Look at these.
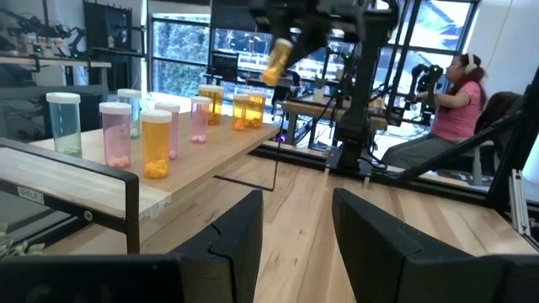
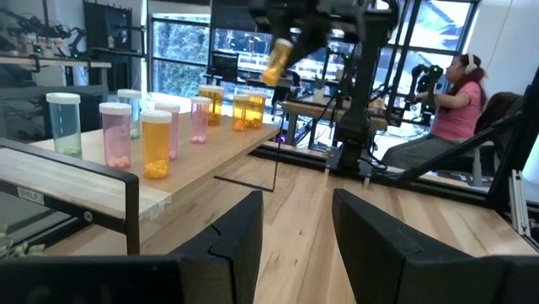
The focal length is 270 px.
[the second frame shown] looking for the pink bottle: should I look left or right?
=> left
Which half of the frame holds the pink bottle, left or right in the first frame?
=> left
